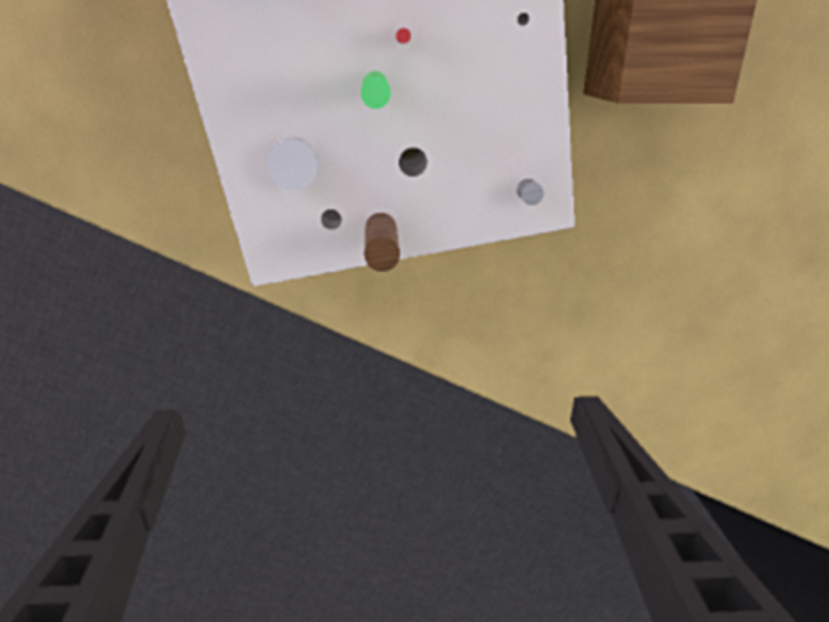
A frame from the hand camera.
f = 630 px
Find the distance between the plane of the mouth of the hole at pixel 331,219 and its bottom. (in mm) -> 14
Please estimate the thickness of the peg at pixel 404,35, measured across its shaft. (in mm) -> 5
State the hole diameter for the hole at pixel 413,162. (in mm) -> 12
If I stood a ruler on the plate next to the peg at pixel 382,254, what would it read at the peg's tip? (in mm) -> 36
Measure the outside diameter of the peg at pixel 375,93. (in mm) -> 10
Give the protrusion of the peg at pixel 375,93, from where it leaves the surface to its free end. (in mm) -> 41
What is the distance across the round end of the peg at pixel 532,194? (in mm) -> 9
